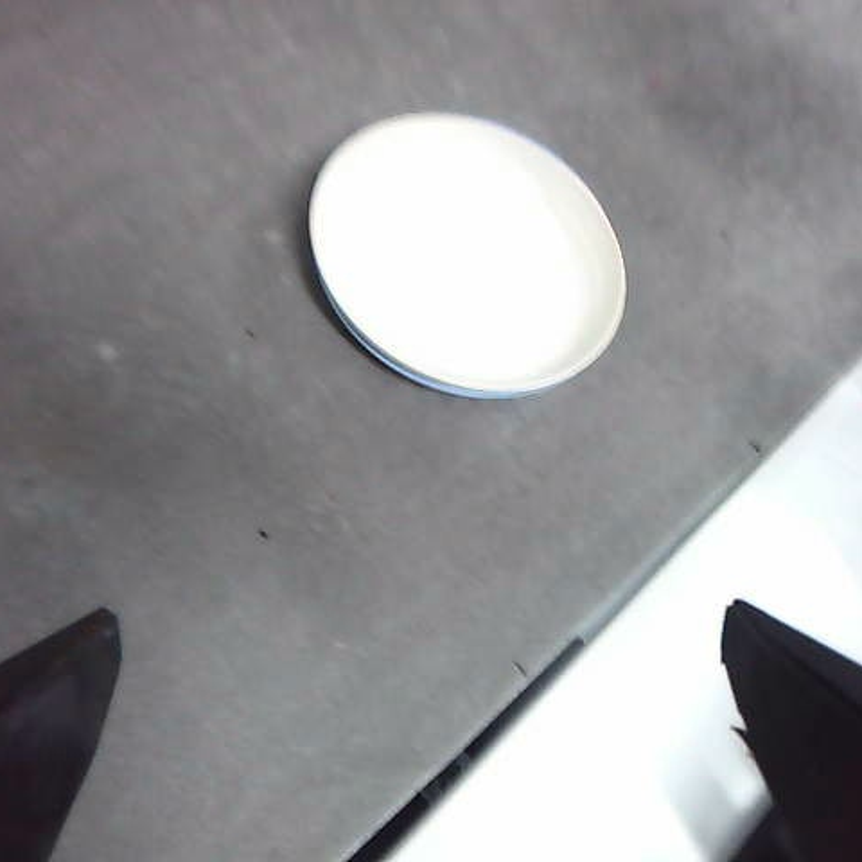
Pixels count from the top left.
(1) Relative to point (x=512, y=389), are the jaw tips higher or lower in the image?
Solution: In the image, the jaw tips appear lower than point (x=512, y=389).
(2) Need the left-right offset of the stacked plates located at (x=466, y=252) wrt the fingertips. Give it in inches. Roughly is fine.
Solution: That's 1 inch to the right.
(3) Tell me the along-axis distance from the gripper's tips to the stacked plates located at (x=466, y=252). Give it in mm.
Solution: 430 millimetres more.
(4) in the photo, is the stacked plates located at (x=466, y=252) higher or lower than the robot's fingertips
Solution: In the photo, the stacked plates located at (x=466, y=252) appears higher than the robot's fingertips.
